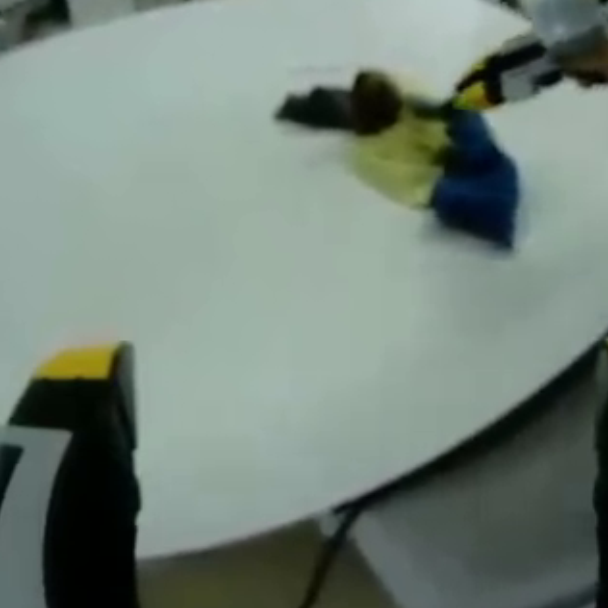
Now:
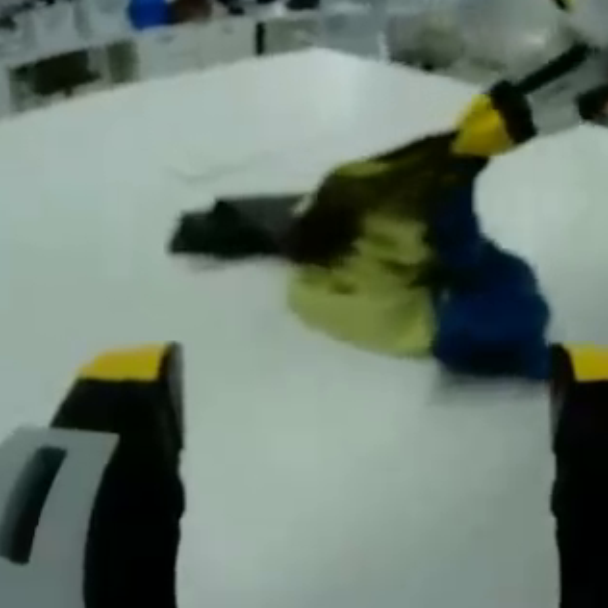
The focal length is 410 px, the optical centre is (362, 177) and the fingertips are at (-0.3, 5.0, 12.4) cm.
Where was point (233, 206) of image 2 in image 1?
[328, 93]
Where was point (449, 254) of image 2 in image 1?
[463, 146]
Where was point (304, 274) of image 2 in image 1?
[361, 144]
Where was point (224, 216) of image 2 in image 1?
[318, 98]
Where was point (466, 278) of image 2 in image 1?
[469, 165]
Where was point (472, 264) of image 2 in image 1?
[474, 156]
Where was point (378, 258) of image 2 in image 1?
[410, 140]
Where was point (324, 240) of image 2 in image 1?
[376, 122]
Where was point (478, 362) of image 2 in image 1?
[458, 219]
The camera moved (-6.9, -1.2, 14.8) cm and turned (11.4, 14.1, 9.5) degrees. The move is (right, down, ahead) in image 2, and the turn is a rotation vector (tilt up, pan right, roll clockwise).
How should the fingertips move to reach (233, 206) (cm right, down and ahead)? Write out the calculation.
Match in image 1: (328, 93)
Lens distortion: too large to triangulate
Estimated depth ≈ 36.4 cm
Right of the camera ≈ -11.8 cm
Down from the camera ≈ 2.7 cm
Offset = (right, down, depth) − fingertips = (-11.8, 2.7, 36.4) − (-0.3, 5.0, 12.4) = (-11.5, -2.3, 24.0) cm
Is that point where the fingertips would close? no
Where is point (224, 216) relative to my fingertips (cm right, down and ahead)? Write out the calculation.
Match in image 1: (318, 98)
Lens distortion: too large to triangulate
Estimated depth ≈ 36.2 cm
Right of the camera ≈ -12.8 cm
Down from the camera ≈ 3.6 cm
Offset = (right, down, depth) − fingertips = (-12.8, 3.6, 36.2) − (-0.3, 5.0, 12.4) = (-12.5, -1.4, 23.8) cm
Is that point where the fingertips would close? no
